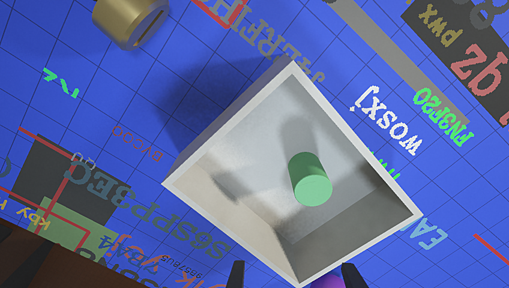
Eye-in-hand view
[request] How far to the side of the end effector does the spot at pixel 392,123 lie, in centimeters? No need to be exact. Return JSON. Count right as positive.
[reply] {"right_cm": 8}
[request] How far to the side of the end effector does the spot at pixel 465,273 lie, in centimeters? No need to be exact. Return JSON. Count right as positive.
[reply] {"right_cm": 19}
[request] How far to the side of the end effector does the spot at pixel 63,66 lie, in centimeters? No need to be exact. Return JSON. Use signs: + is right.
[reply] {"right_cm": -15}
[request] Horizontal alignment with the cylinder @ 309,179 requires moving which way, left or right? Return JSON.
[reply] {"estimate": "right"}
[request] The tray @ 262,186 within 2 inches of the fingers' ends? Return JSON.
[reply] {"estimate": false}
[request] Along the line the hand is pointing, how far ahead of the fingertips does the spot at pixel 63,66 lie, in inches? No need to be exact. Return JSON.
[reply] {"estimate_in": 4}
